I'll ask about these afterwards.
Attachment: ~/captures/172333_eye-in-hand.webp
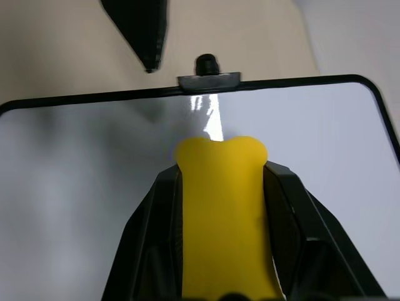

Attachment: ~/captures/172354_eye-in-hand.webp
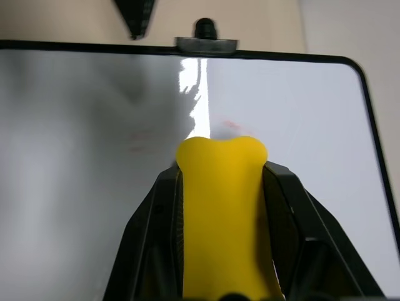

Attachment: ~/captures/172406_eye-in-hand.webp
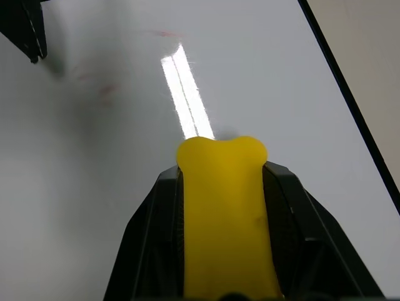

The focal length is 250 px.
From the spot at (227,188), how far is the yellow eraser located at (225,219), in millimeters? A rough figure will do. 10
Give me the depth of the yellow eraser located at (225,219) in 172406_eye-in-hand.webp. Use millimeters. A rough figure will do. 81
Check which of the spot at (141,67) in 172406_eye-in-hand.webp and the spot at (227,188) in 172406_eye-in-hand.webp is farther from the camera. spot at (141,67) in 172406_eye-in-hand.webp
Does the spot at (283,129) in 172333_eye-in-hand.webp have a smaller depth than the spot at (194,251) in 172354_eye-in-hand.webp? no
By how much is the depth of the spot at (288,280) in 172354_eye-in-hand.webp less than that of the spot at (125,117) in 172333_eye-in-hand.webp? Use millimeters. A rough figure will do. 45
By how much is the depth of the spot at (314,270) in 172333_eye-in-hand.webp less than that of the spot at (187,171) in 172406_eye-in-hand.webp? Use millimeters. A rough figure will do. 25
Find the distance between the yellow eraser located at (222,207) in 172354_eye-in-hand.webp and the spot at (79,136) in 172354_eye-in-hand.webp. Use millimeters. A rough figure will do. 66
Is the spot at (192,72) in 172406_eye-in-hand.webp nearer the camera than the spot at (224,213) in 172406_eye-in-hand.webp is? no
